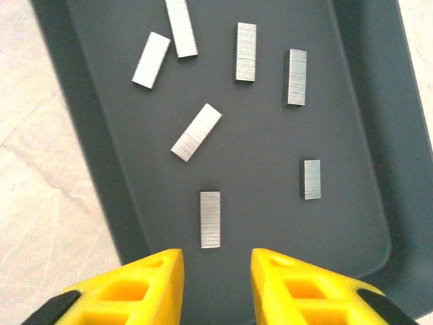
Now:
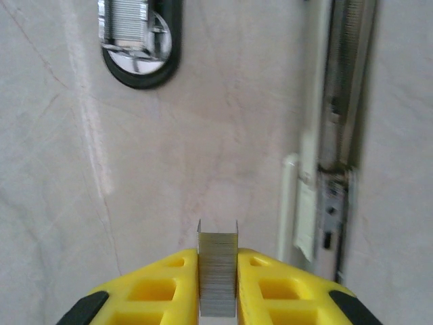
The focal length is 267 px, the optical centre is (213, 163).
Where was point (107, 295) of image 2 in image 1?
on the gripper
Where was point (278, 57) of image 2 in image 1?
out of view
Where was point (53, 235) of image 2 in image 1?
out of view
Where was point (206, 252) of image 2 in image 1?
moved
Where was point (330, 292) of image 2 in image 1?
on the gripper
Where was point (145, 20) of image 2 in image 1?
out of view
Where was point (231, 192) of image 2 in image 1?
out of view
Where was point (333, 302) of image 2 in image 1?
on the gripper
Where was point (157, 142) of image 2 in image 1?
out of view
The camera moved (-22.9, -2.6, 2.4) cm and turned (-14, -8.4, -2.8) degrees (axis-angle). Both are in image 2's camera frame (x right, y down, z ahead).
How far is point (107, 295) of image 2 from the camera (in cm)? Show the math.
Same point in image 1: it moves with the camera, so can't triangulate
Estimated depth ≈ 6.2 cm
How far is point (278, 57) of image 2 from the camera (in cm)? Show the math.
Same point in image 1: out of view, so can't triangulate
Estimated depth ≈ 13.0 cm
